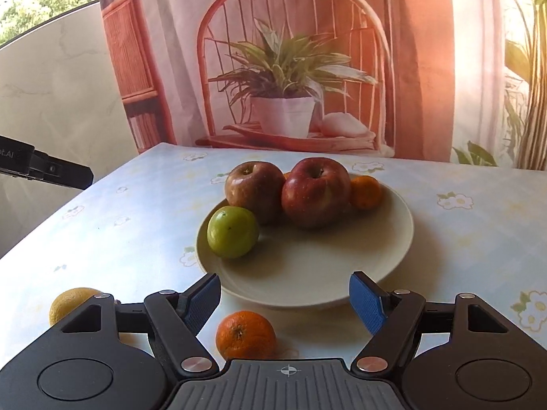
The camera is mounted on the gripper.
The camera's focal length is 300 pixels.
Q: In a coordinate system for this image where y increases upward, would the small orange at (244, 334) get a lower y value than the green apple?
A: Yes
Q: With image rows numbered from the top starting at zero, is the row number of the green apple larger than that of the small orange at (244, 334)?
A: No
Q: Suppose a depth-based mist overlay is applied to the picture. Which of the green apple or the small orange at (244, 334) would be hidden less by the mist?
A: The small orange
